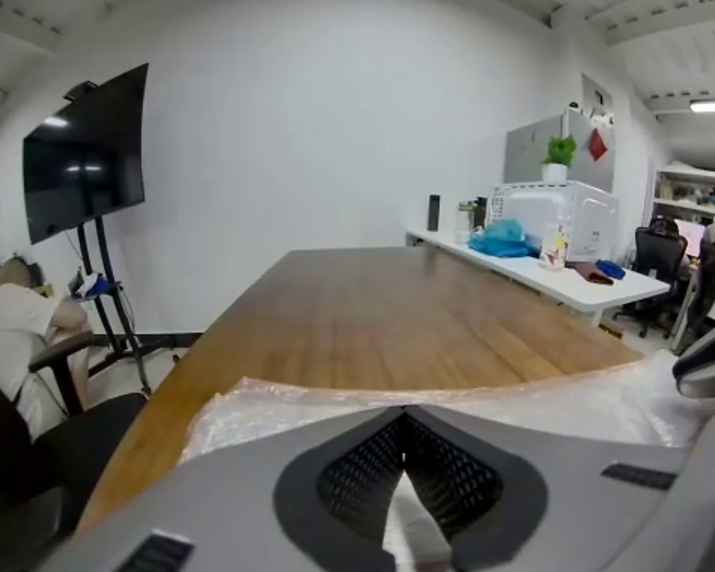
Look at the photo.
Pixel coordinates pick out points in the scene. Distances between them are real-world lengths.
* **the spot at (407, 91) ↔ the spot at (205, 151) distance:** 118 cm
* **the spot at (244, 160) distance from viewpoint:** 114 cm
* **range to the spot at (244, 241):** 129 cm
* **measured depth of the spot at (416, 109):** 110 cm
* **the spot at (300, 205) depth:** 125 cm
